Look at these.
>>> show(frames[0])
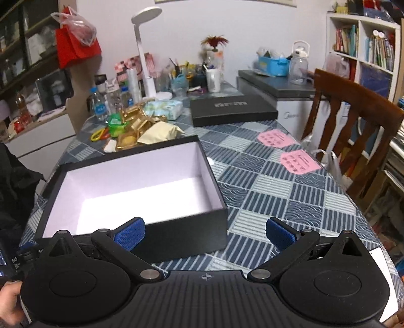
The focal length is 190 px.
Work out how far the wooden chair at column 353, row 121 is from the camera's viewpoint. Approximately 55.1 centimetres.
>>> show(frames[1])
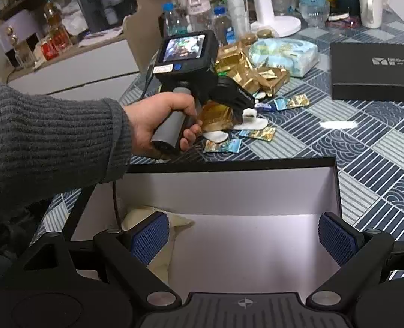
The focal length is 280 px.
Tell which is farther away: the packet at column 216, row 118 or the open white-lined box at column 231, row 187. My answer is the packet.
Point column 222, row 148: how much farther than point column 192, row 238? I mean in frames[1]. About 10.1 centimetres.
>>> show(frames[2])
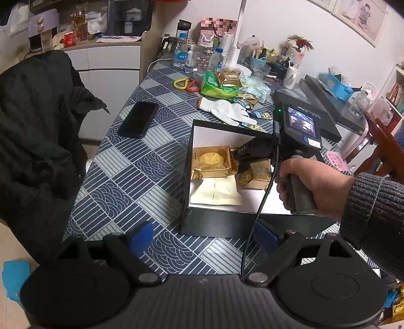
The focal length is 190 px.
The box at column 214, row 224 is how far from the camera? Estimated at 29.7 centimetres.
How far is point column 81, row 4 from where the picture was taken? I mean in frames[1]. 95.2 centimetres, roughly.
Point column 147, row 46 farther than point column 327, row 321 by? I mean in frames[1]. Just about 96.1 centimetres.
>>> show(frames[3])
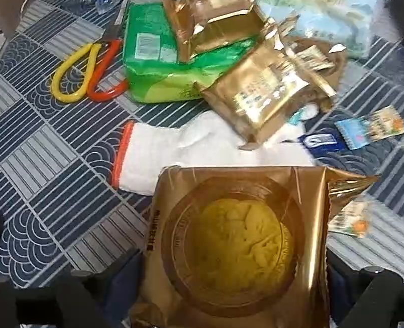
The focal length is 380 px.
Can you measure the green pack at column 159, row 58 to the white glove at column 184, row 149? About 9.0 centimetres.
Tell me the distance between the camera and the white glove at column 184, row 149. Roughly 33.3 centimetres.
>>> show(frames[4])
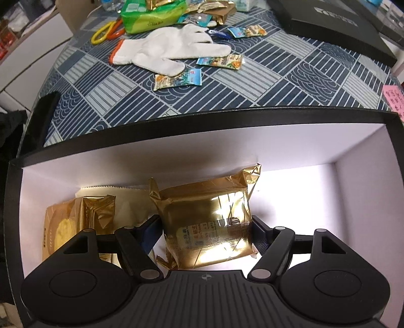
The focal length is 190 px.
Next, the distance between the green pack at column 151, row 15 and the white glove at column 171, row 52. Approximately 11.6 centimetres.
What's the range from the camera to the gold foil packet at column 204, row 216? 11.7 centimetres or so.
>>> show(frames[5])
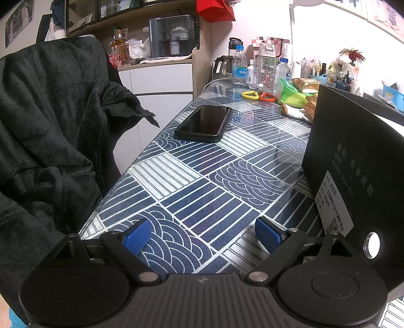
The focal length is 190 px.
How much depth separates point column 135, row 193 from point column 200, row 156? Just about 5.7 centimetres.
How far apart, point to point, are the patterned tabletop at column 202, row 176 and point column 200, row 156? Looks like 4.5 centimetres.
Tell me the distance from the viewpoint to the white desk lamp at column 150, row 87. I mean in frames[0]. I'd say 91.4 centimetres.
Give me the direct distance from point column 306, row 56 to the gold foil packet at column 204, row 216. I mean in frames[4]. Estimated: 31.3 centimetres.
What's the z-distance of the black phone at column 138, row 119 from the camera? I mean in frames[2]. 50.0 centimetres, roughly.
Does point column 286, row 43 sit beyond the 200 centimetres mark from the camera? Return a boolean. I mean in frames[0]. false
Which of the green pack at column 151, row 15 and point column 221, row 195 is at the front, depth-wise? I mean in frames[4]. Looks like point column 221, row 195.
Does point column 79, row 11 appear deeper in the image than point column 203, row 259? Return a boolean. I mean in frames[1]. true
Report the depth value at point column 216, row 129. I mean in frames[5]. Its depth is about 30.4 centimetres.
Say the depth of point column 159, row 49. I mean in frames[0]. The camera is 102.4 centimetres from point column 159, row 49.
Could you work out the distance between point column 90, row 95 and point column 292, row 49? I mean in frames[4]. Around 35.0 centimetres.
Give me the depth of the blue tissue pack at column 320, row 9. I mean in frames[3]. The depth is 37.3 centimetres.
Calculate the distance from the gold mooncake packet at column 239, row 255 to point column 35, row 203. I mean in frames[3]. They're about 27.8 centimetres apart.
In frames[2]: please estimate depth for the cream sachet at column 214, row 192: Approximately 36.6 centimetres.
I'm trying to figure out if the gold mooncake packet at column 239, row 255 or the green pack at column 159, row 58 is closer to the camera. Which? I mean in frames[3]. The gold mooncake packet, by the look of it.
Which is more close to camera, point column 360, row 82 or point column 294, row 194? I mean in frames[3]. It's point column 294, row 194.
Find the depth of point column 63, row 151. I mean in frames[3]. It's about 37.2 centimetres away.
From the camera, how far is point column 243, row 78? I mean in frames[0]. The depth is 113.5 centimetres.
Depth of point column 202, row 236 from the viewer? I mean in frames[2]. I'd say 34.5 centimetres.
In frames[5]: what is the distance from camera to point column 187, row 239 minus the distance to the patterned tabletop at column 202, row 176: Around -6.9 centimetres, I think.
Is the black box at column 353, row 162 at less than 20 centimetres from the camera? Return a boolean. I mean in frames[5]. true
